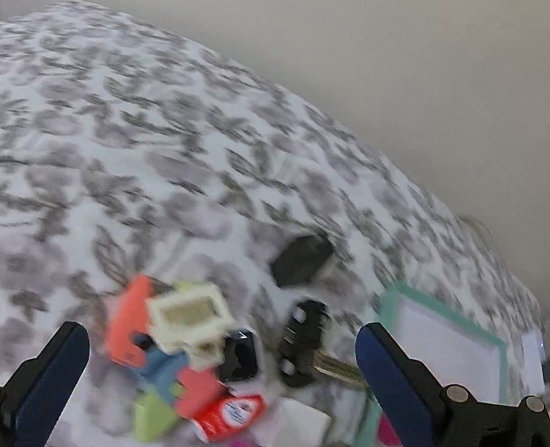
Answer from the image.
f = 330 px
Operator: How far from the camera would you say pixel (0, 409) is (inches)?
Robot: 1.9
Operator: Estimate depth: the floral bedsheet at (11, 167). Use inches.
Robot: 9.8
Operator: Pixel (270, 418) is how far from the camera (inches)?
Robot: 8.9
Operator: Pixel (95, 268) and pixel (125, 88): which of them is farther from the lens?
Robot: pixel (125, 88)
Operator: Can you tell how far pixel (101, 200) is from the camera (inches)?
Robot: 10.8
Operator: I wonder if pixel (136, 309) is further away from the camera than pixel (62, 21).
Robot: Nope.
